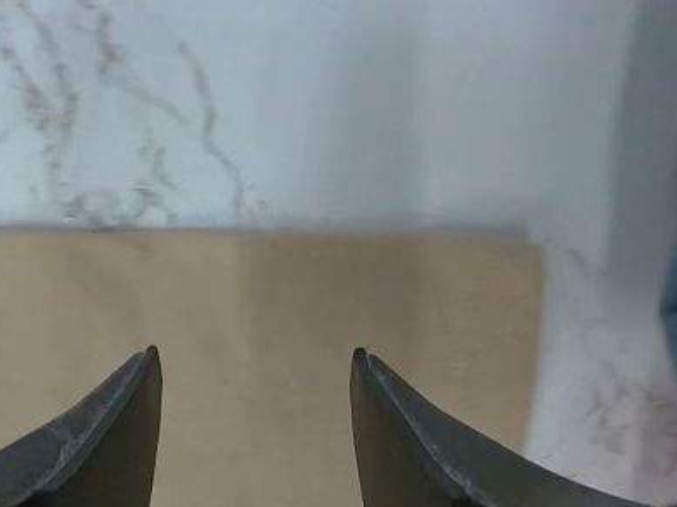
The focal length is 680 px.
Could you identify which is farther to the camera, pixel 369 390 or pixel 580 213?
pixel 580 213

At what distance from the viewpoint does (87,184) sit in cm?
18.6

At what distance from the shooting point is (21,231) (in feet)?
0.613

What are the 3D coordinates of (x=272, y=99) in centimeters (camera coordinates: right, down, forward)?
(-1.8, -4.2, 18.6)

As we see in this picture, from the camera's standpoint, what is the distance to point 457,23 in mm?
186

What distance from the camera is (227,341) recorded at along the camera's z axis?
194mm

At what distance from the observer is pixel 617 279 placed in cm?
19.7

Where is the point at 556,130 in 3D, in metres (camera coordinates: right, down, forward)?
(0.058, -0.033, 0.191)

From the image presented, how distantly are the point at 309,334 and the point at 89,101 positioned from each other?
3.56 inches

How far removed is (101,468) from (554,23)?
6.28 inches

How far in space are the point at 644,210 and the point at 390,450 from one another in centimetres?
12.5

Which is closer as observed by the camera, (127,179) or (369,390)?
(369,390)

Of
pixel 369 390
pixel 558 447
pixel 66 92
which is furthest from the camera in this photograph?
pixel 558 447

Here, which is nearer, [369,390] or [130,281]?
[369,390]

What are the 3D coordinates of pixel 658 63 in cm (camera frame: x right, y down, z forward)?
(8.4, -5.0, 19.0)

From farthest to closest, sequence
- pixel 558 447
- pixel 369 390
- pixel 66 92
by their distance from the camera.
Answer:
pixel 558 447, pixel 66 92, pixel 369 390

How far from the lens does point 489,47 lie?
187 mm

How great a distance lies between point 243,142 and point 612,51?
101 millimetres

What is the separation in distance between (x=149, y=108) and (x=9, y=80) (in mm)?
40

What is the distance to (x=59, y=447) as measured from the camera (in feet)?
0.293

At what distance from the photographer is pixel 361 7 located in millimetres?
184

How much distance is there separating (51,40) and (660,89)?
16.5cm

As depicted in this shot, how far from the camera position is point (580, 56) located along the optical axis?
18.8 centimetres
